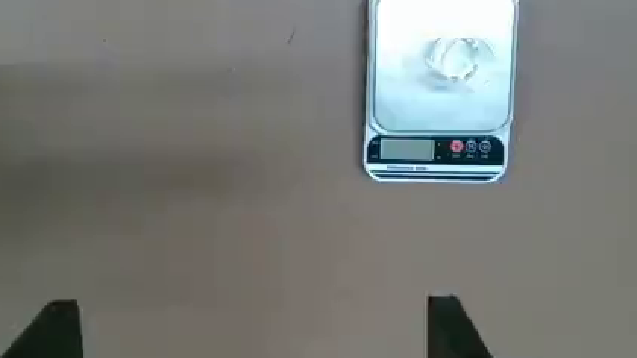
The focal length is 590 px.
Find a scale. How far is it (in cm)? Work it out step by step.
Location: (439, 35)
Edges: (368, 78), (513, 83)
Size in the image = √((513 - 368)² + (83 - 78)²) = 145 px
True size ≈ 14.2 cm
Distance from the camera = focal length · true size / size in the image = 590 · 14.2 / 145 = 57.8 cm
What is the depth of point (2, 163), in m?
0.628
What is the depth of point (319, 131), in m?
0.618
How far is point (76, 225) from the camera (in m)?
0.636
